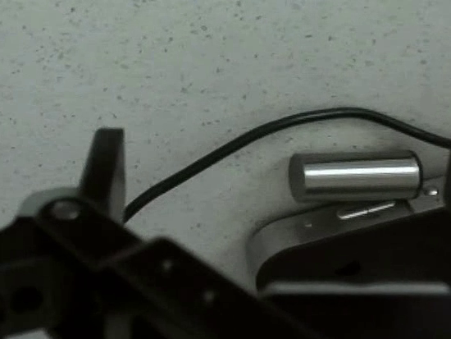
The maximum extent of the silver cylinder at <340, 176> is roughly 3 inches.
